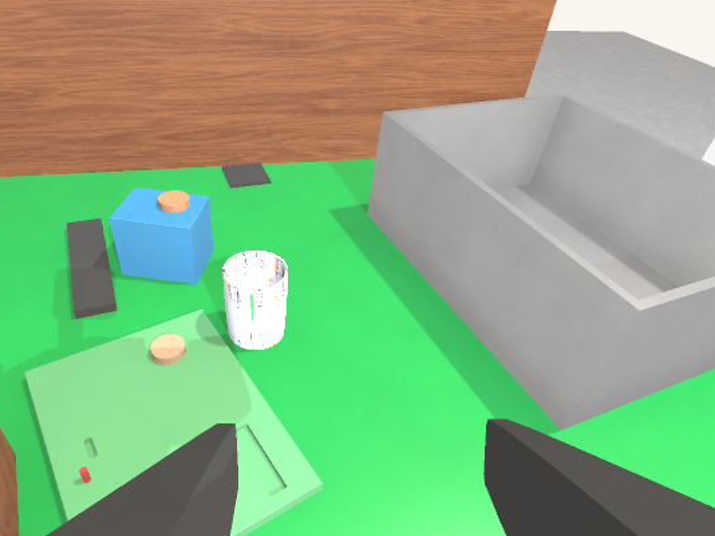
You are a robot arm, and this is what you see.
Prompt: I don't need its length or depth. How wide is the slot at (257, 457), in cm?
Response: around 1 cm

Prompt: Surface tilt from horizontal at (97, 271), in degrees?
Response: around 0°

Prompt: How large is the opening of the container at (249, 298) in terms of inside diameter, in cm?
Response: around 4 cm

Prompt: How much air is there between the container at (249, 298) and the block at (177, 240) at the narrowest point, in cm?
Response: around 5 cm

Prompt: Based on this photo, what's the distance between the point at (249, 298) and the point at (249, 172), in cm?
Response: around 29 cm

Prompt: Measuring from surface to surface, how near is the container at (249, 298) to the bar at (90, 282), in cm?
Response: around 9 cm

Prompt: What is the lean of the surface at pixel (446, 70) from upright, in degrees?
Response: around 0°

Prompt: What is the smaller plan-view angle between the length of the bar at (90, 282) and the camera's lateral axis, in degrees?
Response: around 64°

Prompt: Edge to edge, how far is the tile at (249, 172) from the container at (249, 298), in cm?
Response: around 21 cm

